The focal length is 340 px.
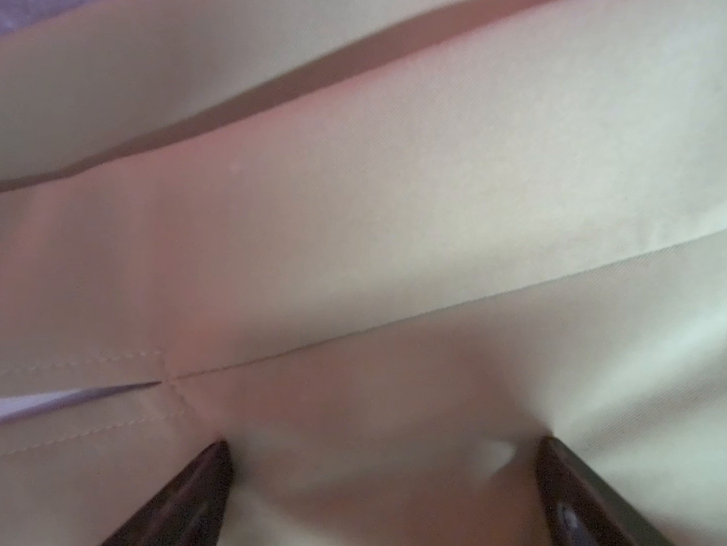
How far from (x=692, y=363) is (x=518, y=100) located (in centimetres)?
7.8

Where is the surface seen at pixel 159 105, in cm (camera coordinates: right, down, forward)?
(-6.0, -4.6, 10.3)

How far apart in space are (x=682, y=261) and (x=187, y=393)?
0.452 feet

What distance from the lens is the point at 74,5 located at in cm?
10.8

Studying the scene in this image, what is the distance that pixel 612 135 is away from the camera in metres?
0.076

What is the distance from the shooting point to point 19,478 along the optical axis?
0.109 metres

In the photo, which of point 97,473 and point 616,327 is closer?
point 616,327

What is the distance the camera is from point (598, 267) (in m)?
0.083

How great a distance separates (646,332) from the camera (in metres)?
0.083

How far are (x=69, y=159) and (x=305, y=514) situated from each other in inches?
4.80

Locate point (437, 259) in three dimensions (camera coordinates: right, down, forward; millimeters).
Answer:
(21, -4, 91)

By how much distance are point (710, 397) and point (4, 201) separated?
0.208 metres

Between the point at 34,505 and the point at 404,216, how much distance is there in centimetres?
13.6

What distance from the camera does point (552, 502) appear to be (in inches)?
3.33

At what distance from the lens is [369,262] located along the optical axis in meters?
0.095

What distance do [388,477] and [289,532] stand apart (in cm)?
3.3

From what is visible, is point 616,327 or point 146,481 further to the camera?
point 146,481

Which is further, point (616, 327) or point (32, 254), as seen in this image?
point (32, 254)

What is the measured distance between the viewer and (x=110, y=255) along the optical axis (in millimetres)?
105

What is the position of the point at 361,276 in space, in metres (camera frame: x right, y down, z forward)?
(0.000, 0.001, 0.096)

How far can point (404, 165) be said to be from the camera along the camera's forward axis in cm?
8.8
